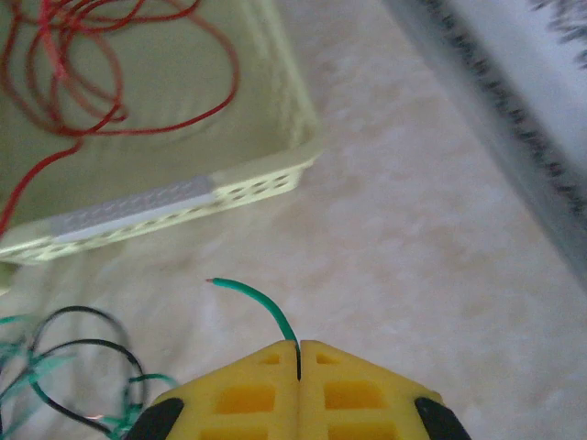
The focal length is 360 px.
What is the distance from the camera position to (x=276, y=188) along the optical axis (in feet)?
0.81

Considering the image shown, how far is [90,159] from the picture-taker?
0.861ft

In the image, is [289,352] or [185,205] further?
[185,205]

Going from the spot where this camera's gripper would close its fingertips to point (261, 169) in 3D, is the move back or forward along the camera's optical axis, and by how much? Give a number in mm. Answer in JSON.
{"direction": "forward", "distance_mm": 90}

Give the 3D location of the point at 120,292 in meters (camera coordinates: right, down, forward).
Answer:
(-0.117, 0.047, 0.242)

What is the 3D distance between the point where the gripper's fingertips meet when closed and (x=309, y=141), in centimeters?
12.3

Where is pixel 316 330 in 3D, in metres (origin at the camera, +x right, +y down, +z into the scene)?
(0.016, 0.072, 0.243)

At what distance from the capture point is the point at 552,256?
0.27m

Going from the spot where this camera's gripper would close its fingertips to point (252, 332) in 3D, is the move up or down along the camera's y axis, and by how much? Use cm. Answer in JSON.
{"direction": "down", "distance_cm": 3.7}

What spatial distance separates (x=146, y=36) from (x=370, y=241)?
244 millimetres

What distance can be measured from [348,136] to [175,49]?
0.514 ft

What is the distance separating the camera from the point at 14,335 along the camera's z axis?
9.10 inches

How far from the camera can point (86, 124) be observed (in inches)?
10.59

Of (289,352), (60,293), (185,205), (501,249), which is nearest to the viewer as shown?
(289,352)

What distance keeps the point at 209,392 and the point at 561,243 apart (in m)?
0.30

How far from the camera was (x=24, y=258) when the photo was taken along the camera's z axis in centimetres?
21.8

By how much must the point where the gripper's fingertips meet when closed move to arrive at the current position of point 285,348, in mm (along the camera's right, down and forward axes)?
(-2, -6, -9)

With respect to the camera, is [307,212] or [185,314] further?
[307,212]

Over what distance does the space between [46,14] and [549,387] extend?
1.524 feet

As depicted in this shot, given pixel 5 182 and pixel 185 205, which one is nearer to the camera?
pixel 185 205

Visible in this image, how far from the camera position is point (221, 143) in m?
0.27

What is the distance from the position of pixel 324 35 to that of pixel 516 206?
211 millimetres

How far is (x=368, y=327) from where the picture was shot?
24.6 cm

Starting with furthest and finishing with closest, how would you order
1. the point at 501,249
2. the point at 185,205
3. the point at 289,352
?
the point at 501,249, the point at 185,205, the point at 289,352

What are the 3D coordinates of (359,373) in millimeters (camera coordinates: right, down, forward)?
(13, 30, 73)

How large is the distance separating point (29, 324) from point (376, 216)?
247 millimetres

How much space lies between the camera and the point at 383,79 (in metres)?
0.30
